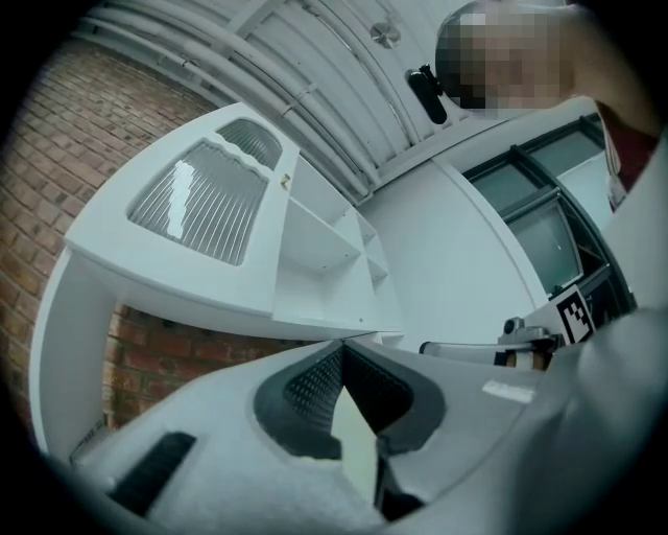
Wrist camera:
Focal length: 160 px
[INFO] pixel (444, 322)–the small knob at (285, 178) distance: 1100 millimeters
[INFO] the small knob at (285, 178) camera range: 370 millimeters
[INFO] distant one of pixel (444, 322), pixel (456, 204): pixel (456, 204)
